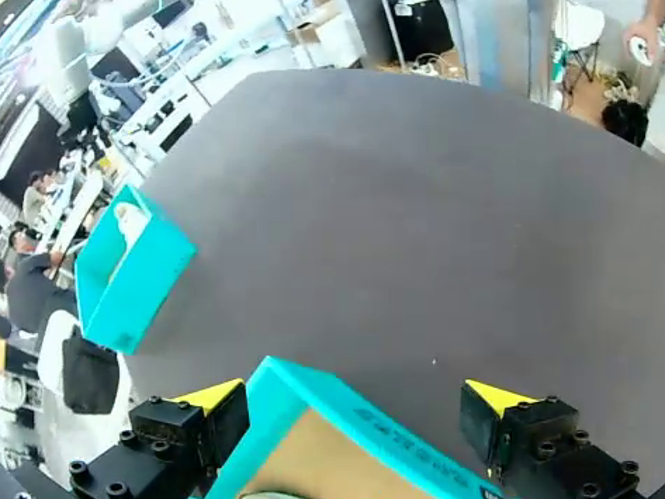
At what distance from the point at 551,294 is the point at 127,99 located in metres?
3.804

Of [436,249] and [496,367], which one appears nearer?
[496,367]

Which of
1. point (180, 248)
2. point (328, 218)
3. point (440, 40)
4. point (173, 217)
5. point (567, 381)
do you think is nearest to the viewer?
point (567, 381)

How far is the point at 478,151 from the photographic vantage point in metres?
0.450

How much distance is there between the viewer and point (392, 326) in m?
0.366

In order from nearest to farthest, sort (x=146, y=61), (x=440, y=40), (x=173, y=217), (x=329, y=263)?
(x=329, y=263) → (x=173, y=217) → (x=440, y=40) → (x=146, y=61)

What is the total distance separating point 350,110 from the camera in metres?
0.641

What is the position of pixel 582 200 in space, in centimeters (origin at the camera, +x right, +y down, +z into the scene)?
(38.1, -8.6, 33.4)

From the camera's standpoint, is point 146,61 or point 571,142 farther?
point 146,61

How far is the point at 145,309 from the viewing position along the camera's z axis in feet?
1.788

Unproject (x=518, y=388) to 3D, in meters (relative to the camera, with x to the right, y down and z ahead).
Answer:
(0.213, 0.158, 0.266)

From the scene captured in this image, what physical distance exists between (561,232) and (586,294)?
9.8cm

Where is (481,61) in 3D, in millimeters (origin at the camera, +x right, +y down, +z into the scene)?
(438, -593, 695)

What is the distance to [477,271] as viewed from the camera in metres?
0.356

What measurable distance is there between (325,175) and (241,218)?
19.4 centimetres

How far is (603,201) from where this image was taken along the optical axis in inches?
12.43

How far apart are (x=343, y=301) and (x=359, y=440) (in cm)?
23.3

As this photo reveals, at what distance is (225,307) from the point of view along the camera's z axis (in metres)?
0.494

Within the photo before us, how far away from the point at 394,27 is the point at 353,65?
0.557 metres

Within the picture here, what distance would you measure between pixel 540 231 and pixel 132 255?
0.695 m

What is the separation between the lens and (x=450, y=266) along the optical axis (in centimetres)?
37.5

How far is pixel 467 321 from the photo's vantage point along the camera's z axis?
0.331m
